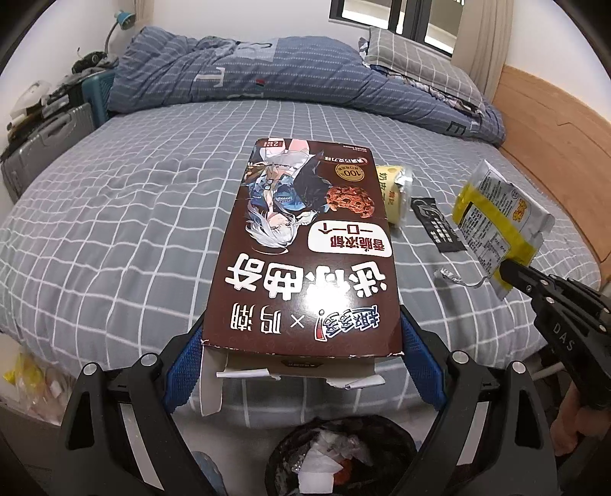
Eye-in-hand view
Query: Say the depth of the brown cookie box at <306, 248>. Measure in centimeters. Roughly is fine. Tell me briefly.
Result: Somewhere near 11 centimetres.
Query: So how far is the brown cookie box at <306, 248> from the wrapper at <493, 221>? Measure in centimeters. Roughly is fine. Tell me briefly.
Result: 17 centimetres
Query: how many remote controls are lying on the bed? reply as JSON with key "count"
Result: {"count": 1}
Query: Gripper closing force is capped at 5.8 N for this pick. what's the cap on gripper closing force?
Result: The closing force is capped at 5.8 N.
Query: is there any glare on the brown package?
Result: Yes, a bright spot near its lower middle.
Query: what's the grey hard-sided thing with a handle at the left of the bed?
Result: It looks like a suitcase.
Query: Checking: how far is the spot at <449, 276> from my camera right now? Measure in centimeters. Roughly is fine. Tell me briefly.
Result: 24 centimetres or so.
Query: what is distance of the wrapper at <493, 221> to the camera
Measure in centimeters. Roughly is fine. Answer in a sentence.
Result: It's about 16 centimetres away.
